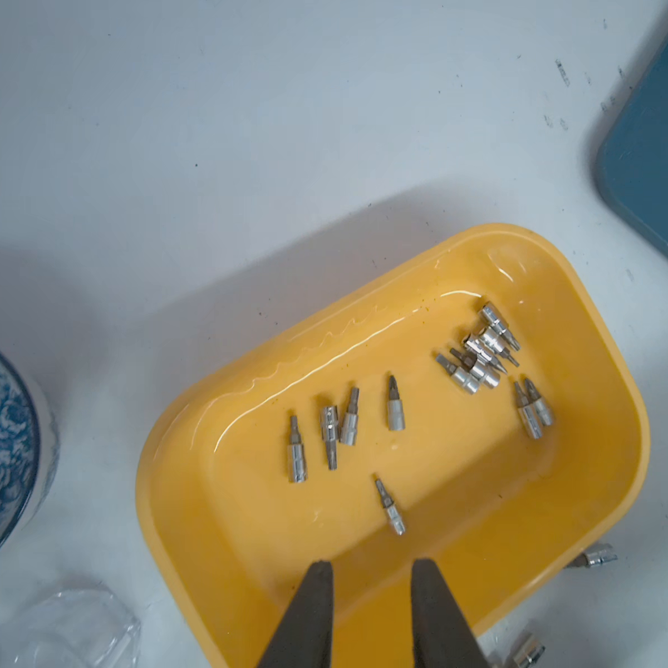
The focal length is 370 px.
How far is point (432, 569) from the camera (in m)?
0.086
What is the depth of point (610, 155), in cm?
29.4
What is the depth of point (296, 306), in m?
0.251
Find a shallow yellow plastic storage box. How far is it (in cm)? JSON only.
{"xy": [506, 502], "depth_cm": 24.2}
